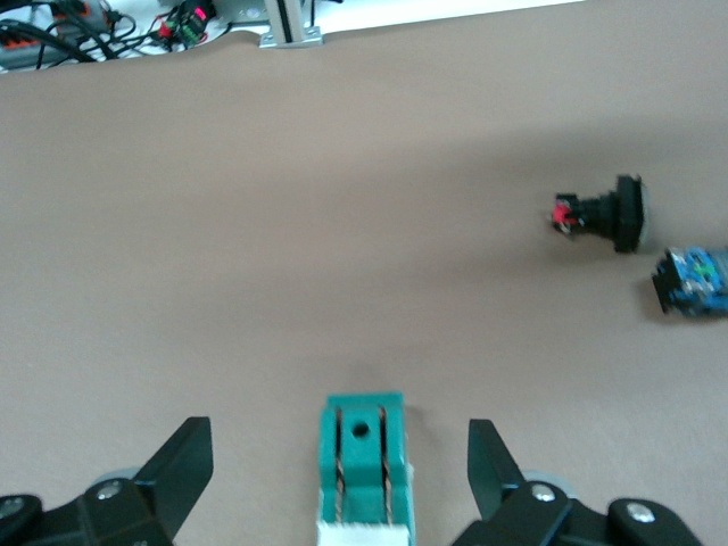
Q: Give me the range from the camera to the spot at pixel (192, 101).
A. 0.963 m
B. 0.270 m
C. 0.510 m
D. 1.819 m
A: C
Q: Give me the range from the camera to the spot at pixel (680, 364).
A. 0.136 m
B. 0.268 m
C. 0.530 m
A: B
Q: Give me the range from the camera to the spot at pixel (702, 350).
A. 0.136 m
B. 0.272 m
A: B
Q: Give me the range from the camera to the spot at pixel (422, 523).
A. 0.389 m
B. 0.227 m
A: B
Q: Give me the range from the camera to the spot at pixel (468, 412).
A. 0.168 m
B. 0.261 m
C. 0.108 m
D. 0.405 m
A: B
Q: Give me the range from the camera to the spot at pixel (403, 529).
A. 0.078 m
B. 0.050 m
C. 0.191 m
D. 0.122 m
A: C
